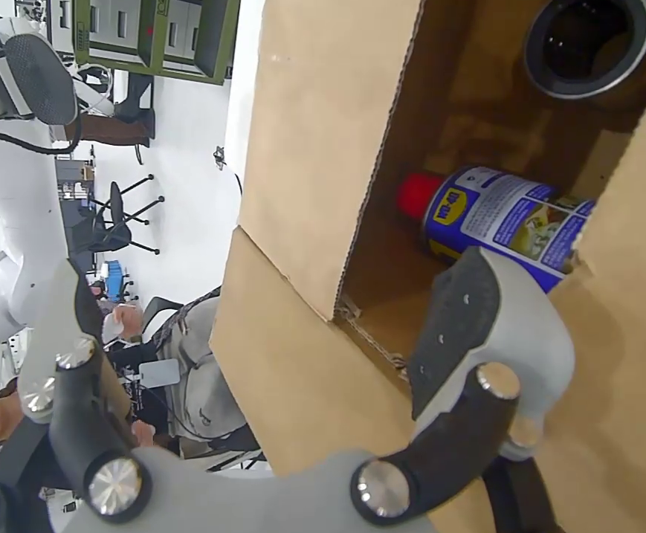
[request] Which is closer to where the photo was taken from, the spot at pixel (627, 13) or the spot at pixel (628, 363)? Tell me briefly.
[reply] Looks like the spot at pixel (628, 363).
[request] Is the spot at pixel (393, 157) more remote from the camera than the spot at pixel (563, 24)?
[reply] Yes
[request] camera to the spot at pixel (561, 243) distance pls
Give it in millimeters. Tell me briefly.
[reply] Depth: 182 mm.
[request] What is the depth value of the spot at pixel (614, 367) (millimeters)? Tell me briefly.
[reply] 100 mm or so.
[request] depth of the spot at pixel (404, 289)
Give it in millimeters. Tell me briefly.
[reply] Roughly 212 mm from the viewpoint.
[request] What is the true 3D distance from the spot at pixel (627, 13) to the spot at pixel (628, 363) (millimeters)? Answer in a sentence.
[reply] My estimate is 150 mm.
